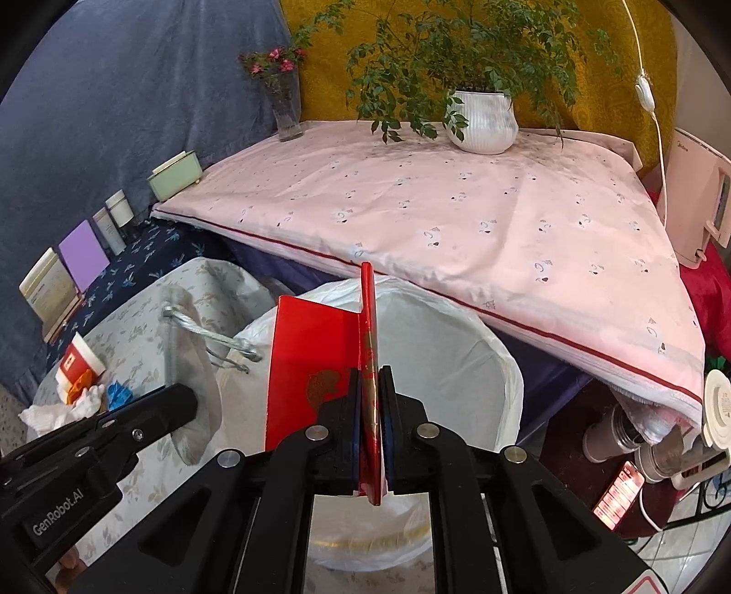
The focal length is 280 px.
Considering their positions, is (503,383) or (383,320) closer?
(503,383)

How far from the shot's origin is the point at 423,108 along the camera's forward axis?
1.479 ft

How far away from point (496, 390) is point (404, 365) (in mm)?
147

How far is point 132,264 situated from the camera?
617mm

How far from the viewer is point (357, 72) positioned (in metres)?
0.708

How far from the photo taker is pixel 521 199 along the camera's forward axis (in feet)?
1.106

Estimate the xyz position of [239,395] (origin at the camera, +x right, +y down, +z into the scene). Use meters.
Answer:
(-0.113, 0.077, 0.223)

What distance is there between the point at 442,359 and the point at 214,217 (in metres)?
0.476

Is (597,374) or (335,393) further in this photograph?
(597,374)

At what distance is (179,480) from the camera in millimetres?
178

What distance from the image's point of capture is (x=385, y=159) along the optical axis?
51.5 cm

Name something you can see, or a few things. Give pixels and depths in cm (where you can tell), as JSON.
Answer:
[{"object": "pouch", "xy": [192, 366]}, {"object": "potted plant", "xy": [484, 119], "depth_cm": 41.6}, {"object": "vase", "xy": [286, 110], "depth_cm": 84.8}, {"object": "green box", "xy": [176, 176], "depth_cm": 70.1}, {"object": "red open box", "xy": [311, 366], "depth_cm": 11.8}, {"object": "bin", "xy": [457, 347], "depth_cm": 26.7}]

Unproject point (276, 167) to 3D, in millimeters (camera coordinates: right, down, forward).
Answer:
(-232, -356, 634)

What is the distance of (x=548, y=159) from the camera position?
1.461 feet

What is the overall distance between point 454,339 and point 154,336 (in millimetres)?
395

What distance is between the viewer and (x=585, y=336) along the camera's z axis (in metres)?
0.182

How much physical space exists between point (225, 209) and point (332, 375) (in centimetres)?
47.9

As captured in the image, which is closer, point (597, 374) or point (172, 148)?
point (597, 374)
